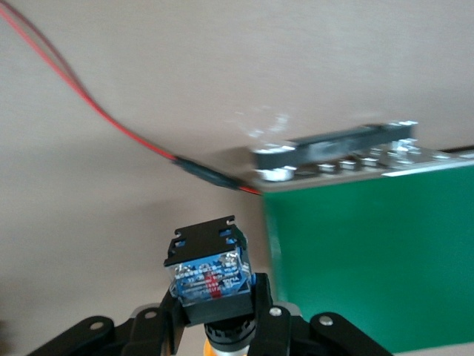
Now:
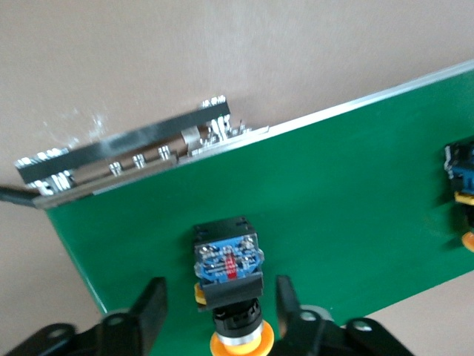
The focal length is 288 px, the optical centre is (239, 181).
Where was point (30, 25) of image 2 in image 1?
[254, 28]
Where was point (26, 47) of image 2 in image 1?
[244, 45]
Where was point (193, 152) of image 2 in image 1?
[395, 167]
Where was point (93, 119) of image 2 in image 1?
[278, 116]
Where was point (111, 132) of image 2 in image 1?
[289, 131]
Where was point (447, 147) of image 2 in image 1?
out of view
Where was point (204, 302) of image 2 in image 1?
moved
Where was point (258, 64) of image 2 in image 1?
[431, 93]
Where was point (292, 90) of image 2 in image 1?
[452, 122]
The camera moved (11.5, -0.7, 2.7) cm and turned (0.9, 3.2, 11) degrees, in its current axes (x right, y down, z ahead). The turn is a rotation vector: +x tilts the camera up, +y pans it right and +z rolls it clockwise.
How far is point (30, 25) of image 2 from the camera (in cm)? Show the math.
In image 1: (254, 28)
Lens distortion: small
With the camera's turn undone = (254, 28) rotated by (-0.9, -3.2, -11) degrees = (209, 35)
Disparity in x = 209 - 30 = 179 px
Pixels from centre = 209 - 239 = -30 px
Depth = (focal length × move right - pixels from centre × move ahead) / disparity = (288 × 11.5 - (-30) × 2.7) / 179 = (3312 - (-81)) / 179 = 3393 / 179 = 19.0 cm
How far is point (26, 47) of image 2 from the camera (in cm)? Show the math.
In image 1: (244, 45)
Lens distortion: small
With the camera's turn undone = (244, 45) rotated by (-0.9, -3.2, -11) degrees = (203, 53)
Disparity in x = 203 - 26 = 177 px
Pixels from centre = 203 - 239 = -36 px
Depth = (focal length × move right - pixels from centre × move ahead) / disparity = (288 × 11.5 - (-36) × 2.7) / 177 = (3312 - (-97.2)) / 177 = 3409.2 / 177 = 19.3 cm
